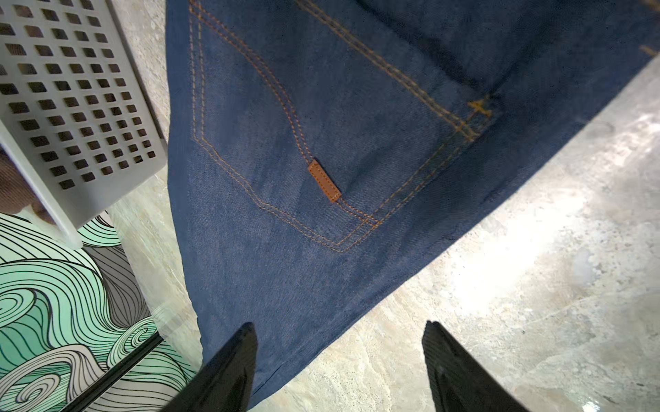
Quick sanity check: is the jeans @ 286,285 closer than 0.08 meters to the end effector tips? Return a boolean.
False
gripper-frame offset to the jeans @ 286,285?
0.047 meters to the left / 0.074 meters down / 0.101 meters forward
